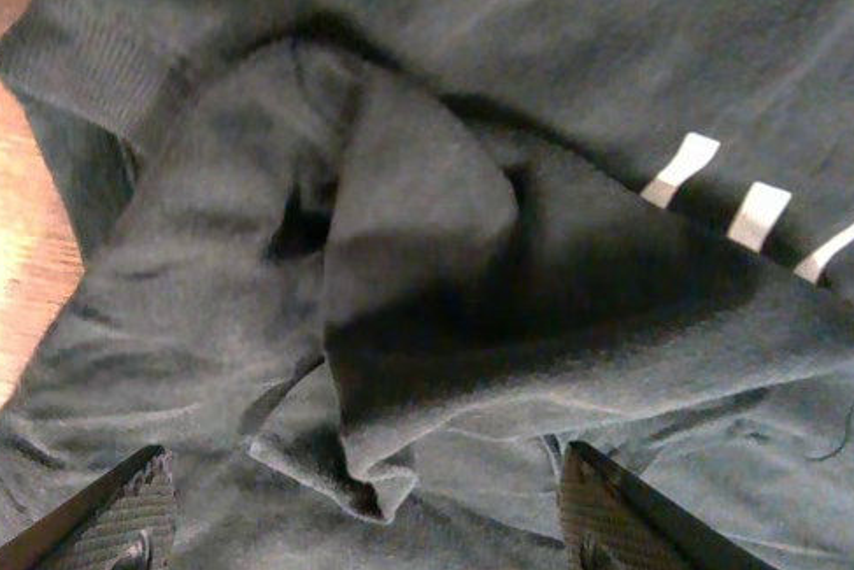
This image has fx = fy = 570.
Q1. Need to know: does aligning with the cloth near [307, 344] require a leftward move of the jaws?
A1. Yep.

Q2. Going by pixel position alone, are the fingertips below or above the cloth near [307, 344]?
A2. Below.

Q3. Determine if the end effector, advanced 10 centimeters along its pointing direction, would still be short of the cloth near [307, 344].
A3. Nope.

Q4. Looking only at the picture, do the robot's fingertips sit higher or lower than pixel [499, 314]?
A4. Lower.

